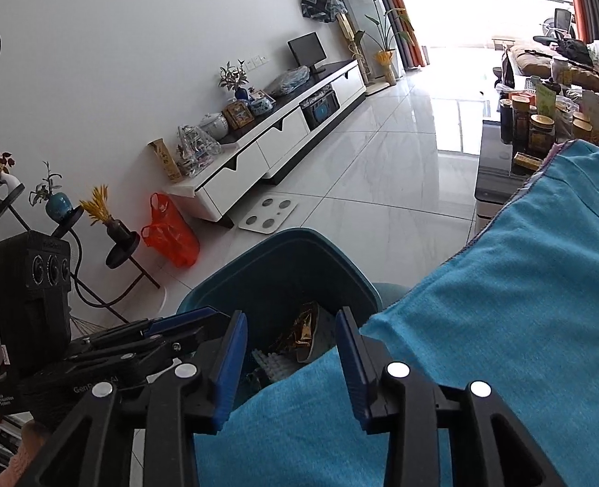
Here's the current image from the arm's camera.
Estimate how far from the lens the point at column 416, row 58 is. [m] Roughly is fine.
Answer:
2.75
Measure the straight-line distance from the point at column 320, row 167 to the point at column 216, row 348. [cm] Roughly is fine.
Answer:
181
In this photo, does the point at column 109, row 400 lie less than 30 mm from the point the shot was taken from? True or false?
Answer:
False.
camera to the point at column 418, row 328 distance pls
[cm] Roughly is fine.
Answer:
15
